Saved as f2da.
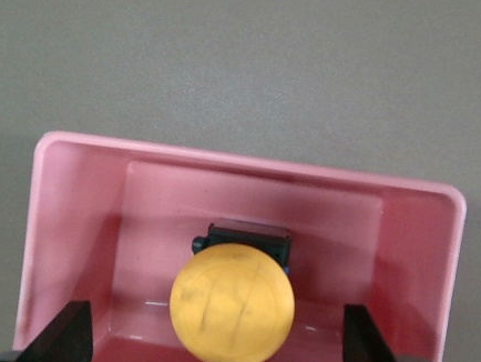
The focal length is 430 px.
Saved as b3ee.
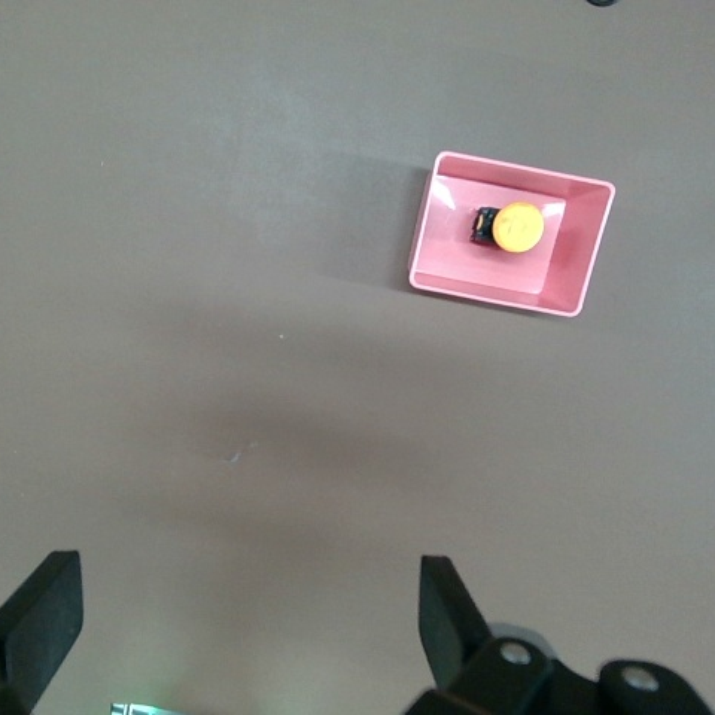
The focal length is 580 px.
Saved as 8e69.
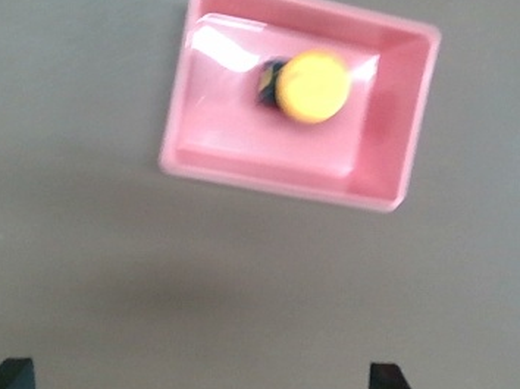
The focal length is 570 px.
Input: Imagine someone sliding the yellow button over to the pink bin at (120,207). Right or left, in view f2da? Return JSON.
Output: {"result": "left"}
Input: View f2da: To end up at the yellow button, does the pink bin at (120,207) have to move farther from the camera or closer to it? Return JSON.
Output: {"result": "closer"}
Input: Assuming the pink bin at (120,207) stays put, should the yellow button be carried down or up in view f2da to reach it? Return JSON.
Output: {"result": "up"}
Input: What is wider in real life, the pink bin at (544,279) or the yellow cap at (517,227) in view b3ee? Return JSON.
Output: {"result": "pink bin"}
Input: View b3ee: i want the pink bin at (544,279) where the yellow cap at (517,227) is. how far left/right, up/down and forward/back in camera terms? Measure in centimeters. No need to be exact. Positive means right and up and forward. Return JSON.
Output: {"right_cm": -6, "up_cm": 3, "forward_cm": -9}
